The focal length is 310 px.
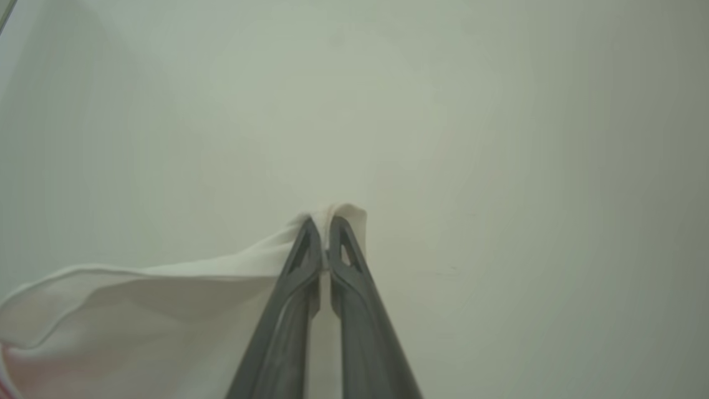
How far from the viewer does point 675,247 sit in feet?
1.64

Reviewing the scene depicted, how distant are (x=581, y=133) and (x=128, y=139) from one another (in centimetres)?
87.1

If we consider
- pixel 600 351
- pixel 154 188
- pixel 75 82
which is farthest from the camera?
pixel 75 82

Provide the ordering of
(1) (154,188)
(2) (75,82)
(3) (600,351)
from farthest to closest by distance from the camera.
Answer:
(2) (75,82), (1) (154,188), (3) (600,351)

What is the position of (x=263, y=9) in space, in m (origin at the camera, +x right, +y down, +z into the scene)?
(-0.191, -0.400, 0.645)

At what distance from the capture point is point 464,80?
23.72 inches

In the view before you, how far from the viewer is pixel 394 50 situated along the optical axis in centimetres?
60.7

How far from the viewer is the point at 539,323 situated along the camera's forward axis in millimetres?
491

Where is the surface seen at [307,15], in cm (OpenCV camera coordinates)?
(-9.7, -37.8, 63.9)

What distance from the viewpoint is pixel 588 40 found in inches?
23.22

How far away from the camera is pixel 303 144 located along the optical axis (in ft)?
1.90

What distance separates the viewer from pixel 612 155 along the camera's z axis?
555 mm

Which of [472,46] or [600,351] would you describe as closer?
[600,351]

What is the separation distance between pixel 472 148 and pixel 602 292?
32.2 cm

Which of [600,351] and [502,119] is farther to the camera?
[502,119]

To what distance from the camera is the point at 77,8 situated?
0.66 m

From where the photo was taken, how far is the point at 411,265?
1.706 feet

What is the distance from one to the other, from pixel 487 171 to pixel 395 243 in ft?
0.72

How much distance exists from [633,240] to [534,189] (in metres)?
0.17

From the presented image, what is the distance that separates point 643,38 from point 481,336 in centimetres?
61.9

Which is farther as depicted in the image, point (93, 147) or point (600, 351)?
point (93, 147)

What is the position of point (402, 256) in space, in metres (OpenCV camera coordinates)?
(0.083, 0.098, 0.525)

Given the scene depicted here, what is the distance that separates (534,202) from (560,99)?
20.7 cm
